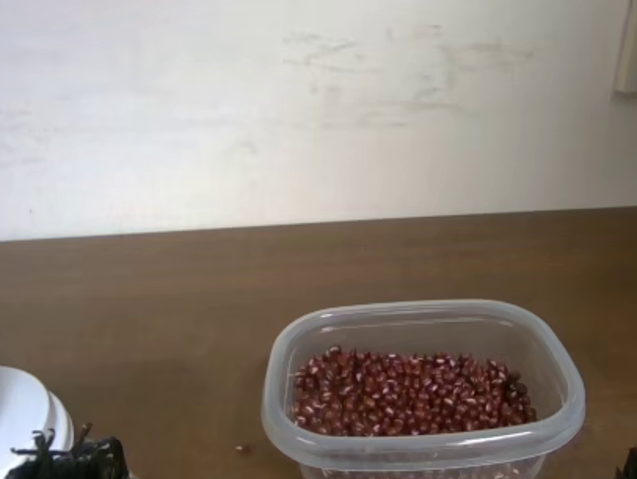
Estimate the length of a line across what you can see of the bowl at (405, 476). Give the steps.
True size ≈ 15.3 cm
Edges: (262, 415), (583, 400)
Size in the image = √((583 - 262)² + (415 - 400)²) = 321 px
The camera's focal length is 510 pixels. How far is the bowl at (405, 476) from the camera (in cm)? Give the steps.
Depth = focal length × true size / size in the image = 510 × 15.3 / 321 = 24.3 cm
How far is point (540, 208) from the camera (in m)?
0.638
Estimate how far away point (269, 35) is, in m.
0.525
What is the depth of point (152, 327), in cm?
43.9
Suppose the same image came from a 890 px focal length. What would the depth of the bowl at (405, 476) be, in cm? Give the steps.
Depth = focal length × true size / size in the image = 890 × 15.3 / 321 = 42.4 cm
